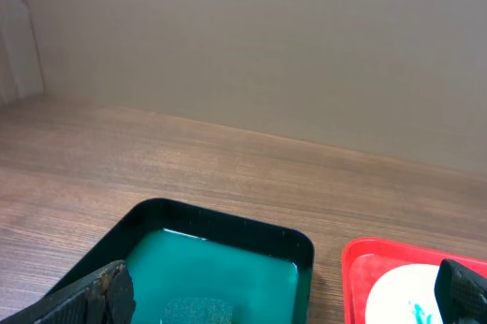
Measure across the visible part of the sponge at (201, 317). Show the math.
Actual span ≈ 5.1 cm
Edge pixels: (162, 317), (231, 317)
Apparent span = 231 - 162 = 69 px
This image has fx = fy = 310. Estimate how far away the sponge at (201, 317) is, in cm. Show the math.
Depth = focal length × actual span / apparent span = 310 × 5.1 / 69 = 22.9 cm
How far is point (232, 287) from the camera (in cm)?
28.8
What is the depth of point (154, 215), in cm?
32.3
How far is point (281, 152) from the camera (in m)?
0.560
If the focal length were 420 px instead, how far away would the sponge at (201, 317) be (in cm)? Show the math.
Depth = focal length × actual span / apparent span = 420 × 5.1 / 69 = 31.0 cm
